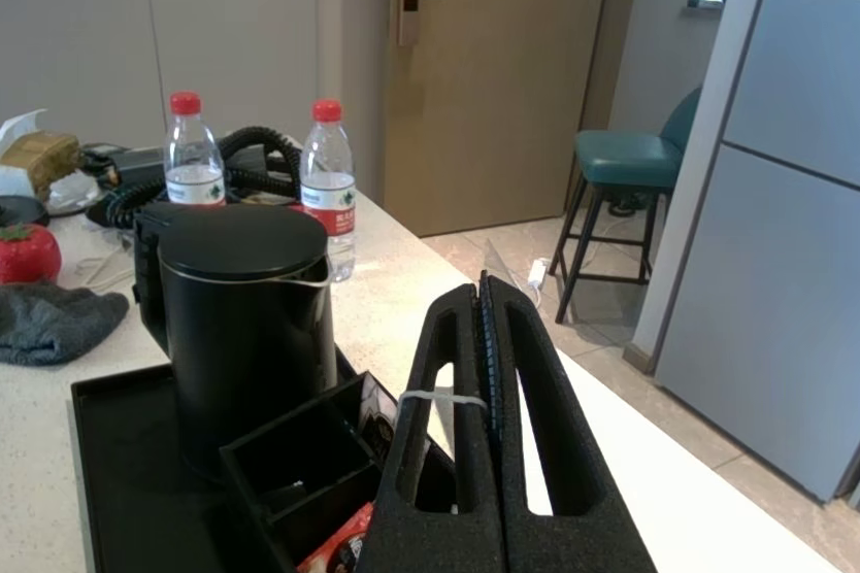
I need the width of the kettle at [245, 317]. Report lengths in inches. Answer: 5.0 in.
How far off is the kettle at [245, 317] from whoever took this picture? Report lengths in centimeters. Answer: 44.6 cm.
